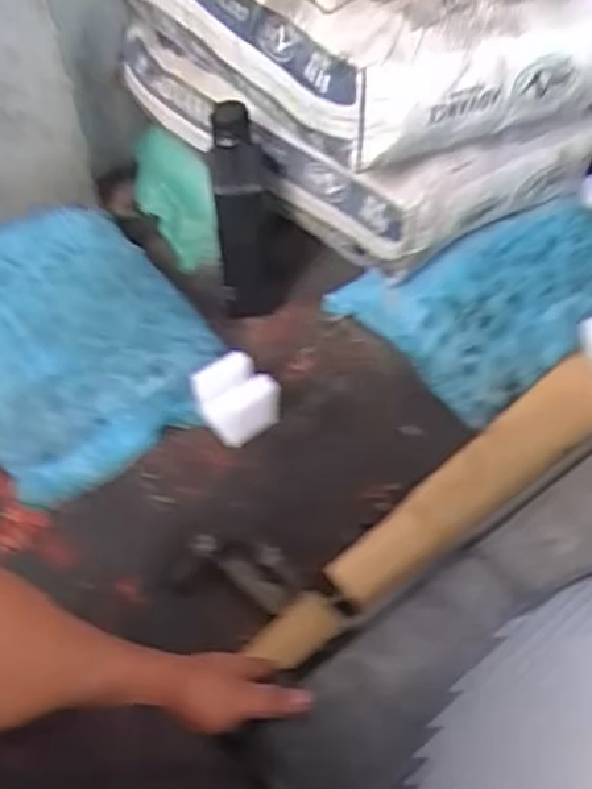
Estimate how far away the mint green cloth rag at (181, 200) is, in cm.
107.4
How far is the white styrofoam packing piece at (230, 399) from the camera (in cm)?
84.7
